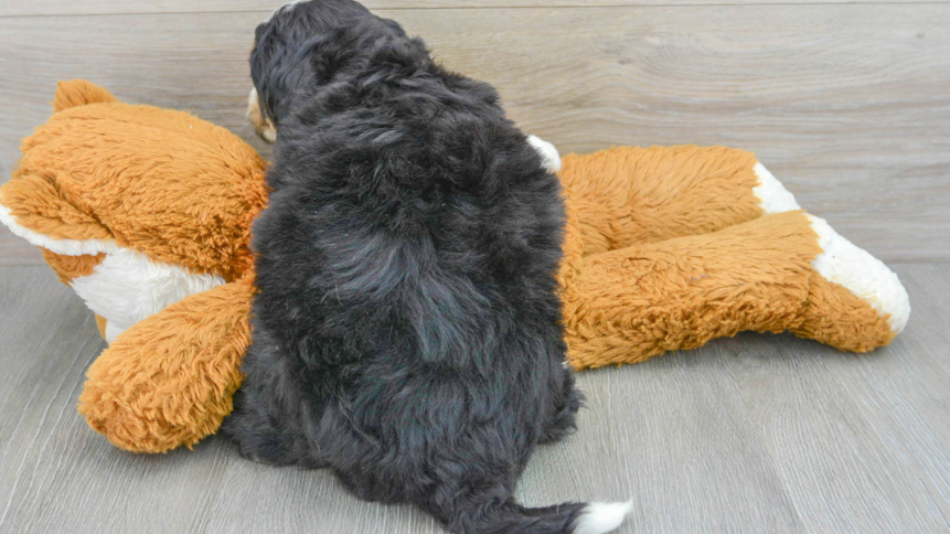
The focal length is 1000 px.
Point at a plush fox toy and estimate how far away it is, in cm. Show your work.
Position in the image: (199, 273)
Opposite edges: (0, 213), (900, 286)
Apparent size = sqrt((900 - 0)^2 + (286 - 213)^2) = 903 px
Real size: about 68.0 cm
Distance = focal length * real size / apparent size = 1000 * 68.0 / 903 = 75.3 cm
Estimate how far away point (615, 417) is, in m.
0.733
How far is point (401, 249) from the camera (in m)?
0.629
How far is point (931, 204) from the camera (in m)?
0.914
